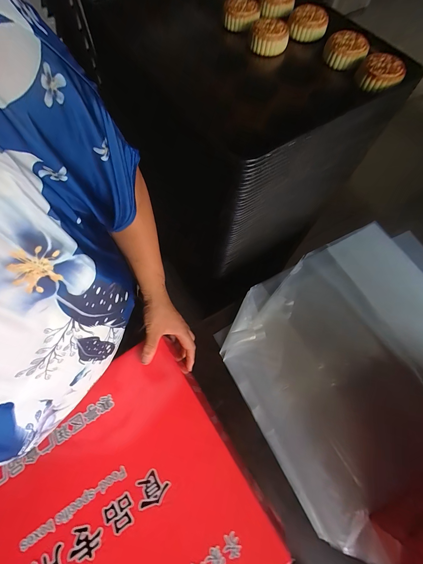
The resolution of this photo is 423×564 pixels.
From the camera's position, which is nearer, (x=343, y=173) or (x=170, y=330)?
(x=170, y=330)

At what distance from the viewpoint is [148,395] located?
524 mm

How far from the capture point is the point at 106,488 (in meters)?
0.347

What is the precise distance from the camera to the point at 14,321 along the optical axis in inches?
7.99

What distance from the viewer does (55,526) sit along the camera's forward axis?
0.332 meters

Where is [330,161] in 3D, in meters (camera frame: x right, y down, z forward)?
(0.231, -0.234, 0.489)

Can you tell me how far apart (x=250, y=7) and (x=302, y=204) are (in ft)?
1.345

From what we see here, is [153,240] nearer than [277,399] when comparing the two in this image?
Yes

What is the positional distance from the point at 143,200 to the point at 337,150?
36.1 centimetres

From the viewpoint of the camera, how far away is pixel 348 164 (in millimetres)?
565

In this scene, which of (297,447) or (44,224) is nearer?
(44,224)

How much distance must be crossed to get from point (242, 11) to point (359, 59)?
26.1cm

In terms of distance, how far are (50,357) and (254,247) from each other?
1.657 feet

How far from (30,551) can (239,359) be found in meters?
0.412

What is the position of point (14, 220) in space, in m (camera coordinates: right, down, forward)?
(-0.132, -0.041, 0.169)

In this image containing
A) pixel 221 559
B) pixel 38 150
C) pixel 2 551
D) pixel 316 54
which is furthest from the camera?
pixel 316 54

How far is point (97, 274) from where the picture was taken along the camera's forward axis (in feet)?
0.803

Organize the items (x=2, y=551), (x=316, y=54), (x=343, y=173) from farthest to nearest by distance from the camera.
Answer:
(x=343, y=173)
(x=316, y=54)
(x=2, y=551)

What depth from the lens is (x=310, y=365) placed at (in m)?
0.541

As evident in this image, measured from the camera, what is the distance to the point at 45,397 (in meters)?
0.287

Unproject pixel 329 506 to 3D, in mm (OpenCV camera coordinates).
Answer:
(210, 399, 450)

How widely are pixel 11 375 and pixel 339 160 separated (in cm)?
62.3

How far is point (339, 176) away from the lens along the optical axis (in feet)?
1.961
